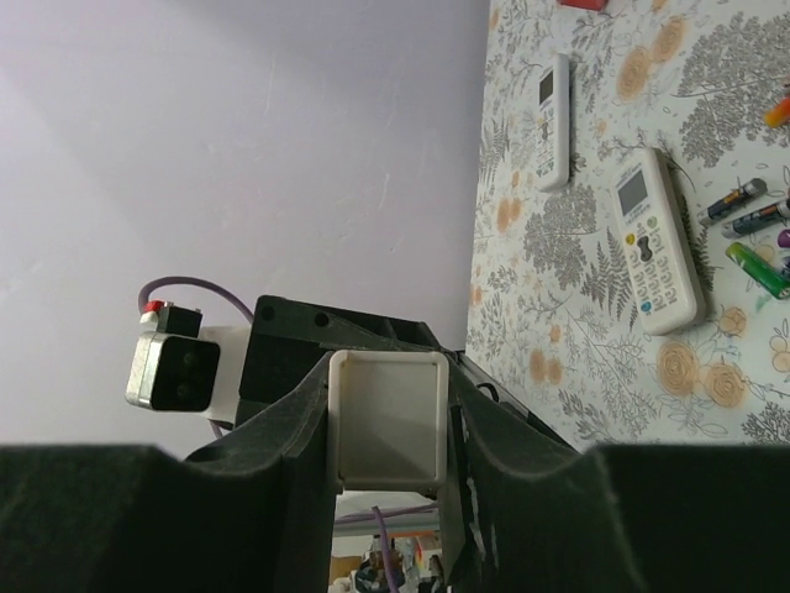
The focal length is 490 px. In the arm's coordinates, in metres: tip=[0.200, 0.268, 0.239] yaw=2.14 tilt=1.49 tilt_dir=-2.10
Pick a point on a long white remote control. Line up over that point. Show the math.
Long white remote control: at (664, 283)
Where the gripper would land: right of the image
Gap right in the image ≈ -0.129 m
Gap up in the image ≈ 0.068 m
Image right, in the arm's axes = (cos(yaw), sin(yaw)) = (cos(2.14), sin(2.14)) = (-0.539, 0.842)
Image up, in the arm's axes = (-sin(yaw), cos(yaw)) = (-0.842, -0.539)
Move = gap right * image right + gap up * image up = -0.129 * (-0.539, 0.842) + 0.068 * (-0.842, -0.539) = (0.012, -0.145) m
Target = tip + move = (0.200, 0.268) + (0.012, -0.145) = (0.212, 0.123) m
Distance to move = sqrt(0.012^2 + (-0.145)^2) = 0.145 m
Already lined up (within 0.02 m)? 0.145 >= 0.02, so no
